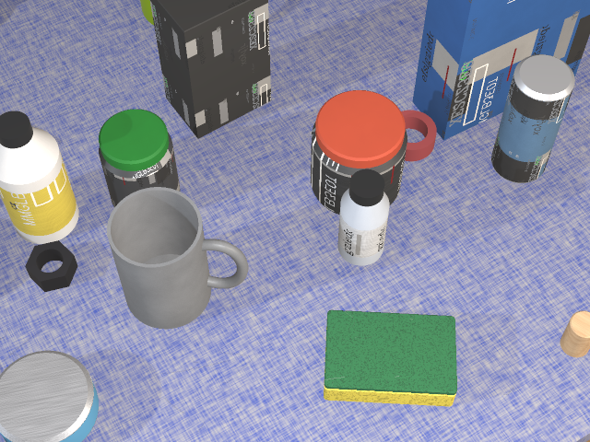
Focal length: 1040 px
Q: how about the cylinder at (577, 335), is it farther than 40 centimeters from the camera
Options: Yes | No
A: Yes
Q: Is the sponge at (390, 358) more distant from the camera than 35 centimeters?
Options: Yes | No
A: Yes
Q: How far from the camera would you say the can at (532, 117) is?
Options: 24.4 centimeters | 38.0 centimeters | 59.1 centimeters | 92.0 centimeters
A: 92.0 centimeters
Q: Could you tell me how far apart the bottle at (34, 181) and the can at (532, 117) really are?
Options: 43.8 centimeters | 92.3 centimeters | 194.7 centimeters
A: 43.8 centimeters
